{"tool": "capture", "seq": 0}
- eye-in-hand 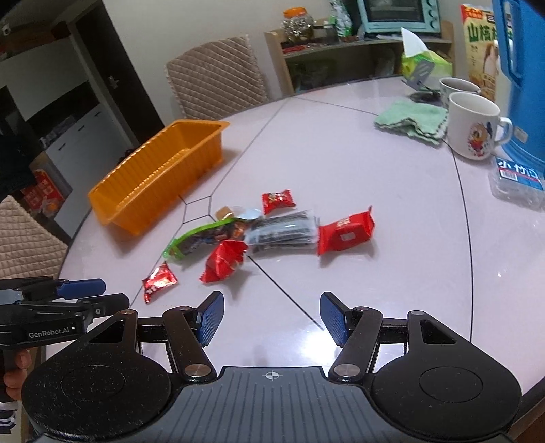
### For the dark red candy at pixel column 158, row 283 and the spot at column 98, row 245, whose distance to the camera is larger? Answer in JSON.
{"value": "spot at column 98, row 245"}

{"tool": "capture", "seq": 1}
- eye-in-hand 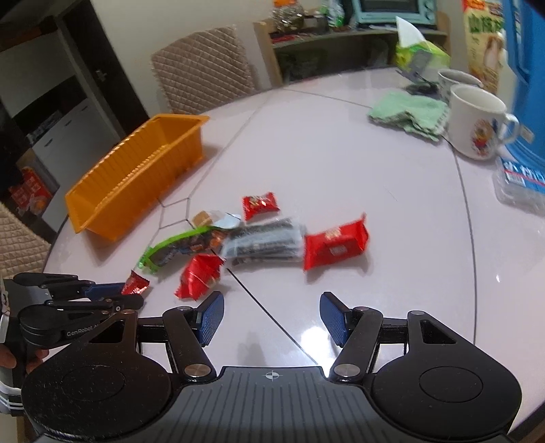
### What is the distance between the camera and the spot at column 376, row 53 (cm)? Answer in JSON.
{"value_cm": 96}

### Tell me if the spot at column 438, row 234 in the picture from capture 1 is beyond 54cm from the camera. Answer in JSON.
{"value": false}

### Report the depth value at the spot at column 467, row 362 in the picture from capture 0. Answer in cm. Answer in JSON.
{"value_cm": 5}

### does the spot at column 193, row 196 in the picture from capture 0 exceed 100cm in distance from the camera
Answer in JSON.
{"value": false}

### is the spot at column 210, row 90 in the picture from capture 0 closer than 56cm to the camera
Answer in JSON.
{"value": false}

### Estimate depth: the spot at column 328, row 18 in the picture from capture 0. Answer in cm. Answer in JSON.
{"value_cm": 96}

